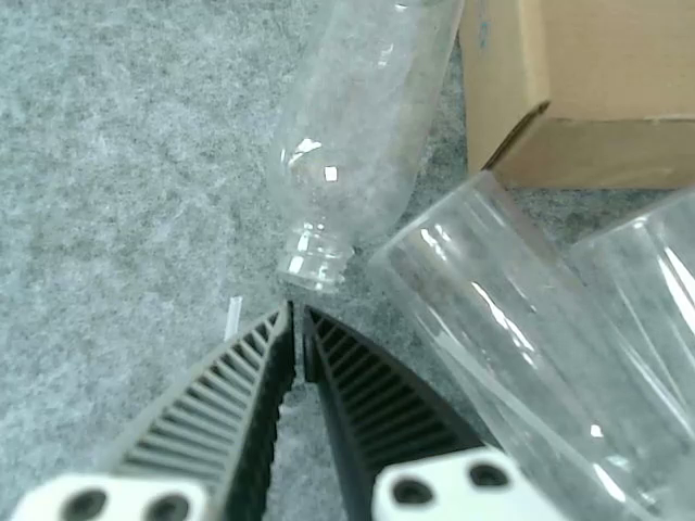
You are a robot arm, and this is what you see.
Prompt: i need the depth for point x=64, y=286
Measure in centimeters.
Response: Approximately 15.5 centimeters.

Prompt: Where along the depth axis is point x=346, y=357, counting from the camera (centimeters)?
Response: Approximately 11.1 centimeters.

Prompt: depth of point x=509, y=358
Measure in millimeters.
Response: Approximately 147 millimeters.

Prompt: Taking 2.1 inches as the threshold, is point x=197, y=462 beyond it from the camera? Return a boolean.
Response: True

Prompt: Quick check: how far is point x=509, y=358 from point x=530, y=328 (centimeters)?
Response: Approximately 1.1 centimeters.

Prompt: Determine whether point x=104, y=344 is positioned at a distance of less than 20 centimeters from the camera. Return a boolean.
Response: True

